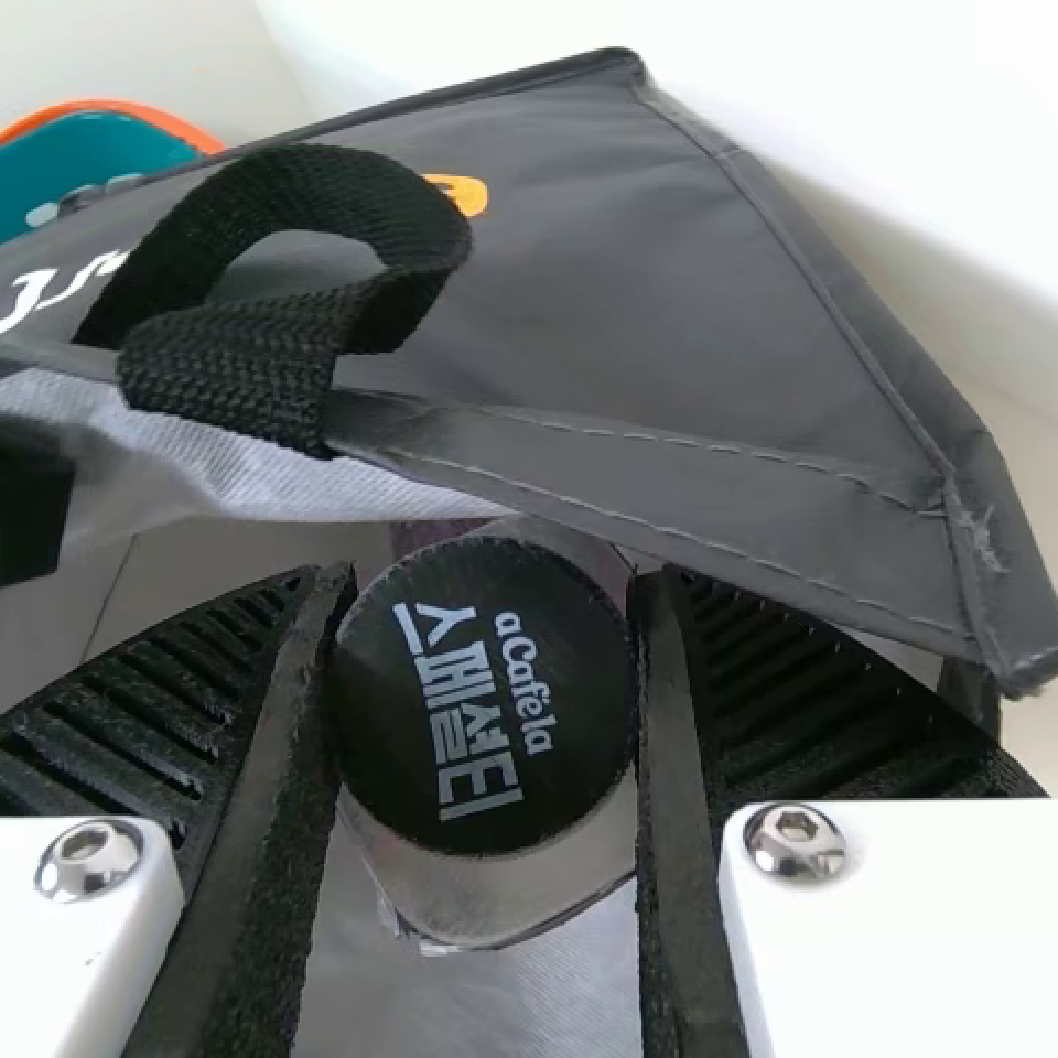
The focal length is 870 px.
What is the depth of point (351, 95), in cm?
67.2
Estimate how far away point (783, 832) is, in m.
0.065
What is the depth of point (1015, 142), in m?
0.289
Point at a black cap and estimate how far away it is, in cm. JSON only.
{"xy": [481, 655], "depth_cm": 10.0}
